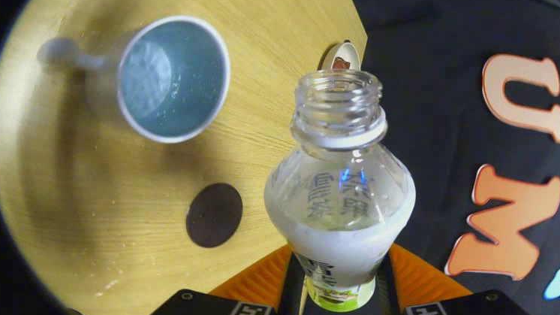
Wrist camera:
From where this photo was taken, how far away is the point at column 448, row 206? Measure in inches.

Around 19.4 inches.

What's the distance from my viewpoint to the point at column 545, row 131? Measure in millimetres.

Around 370 millimetres.

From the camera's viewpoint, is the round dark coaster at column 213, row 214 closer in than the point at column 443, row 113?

Yes.

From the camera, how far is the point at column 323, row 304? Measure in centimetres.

Around 15.0 centimetres.

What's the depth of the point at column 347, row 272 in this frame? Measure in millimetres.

Around 98 millimetres.

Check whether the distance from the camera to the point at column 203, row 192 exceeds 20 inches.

No.

